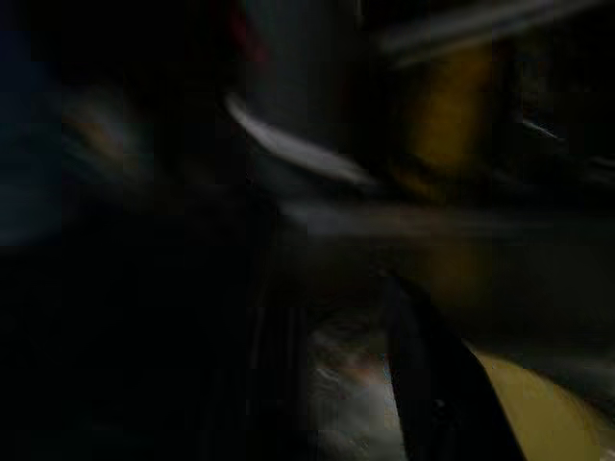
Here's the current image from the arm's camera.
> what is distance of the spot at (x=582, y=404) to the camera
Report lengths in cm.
About 36.2 centimetres.
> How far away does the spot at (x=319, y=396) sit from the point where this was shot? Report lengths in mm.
364 millimetres.
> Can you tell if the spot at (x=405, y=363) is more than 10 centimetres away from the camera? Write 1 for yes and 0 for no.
0
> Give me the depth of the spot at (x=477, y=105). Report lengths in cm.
Somewhere near 38.3 centimetres.
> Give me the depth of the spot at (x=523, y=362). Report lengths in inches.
Estimated at 16.7 inches.
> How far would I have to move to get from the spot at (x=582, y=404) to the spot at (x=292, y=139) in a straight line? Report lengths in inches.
~14.6 inches
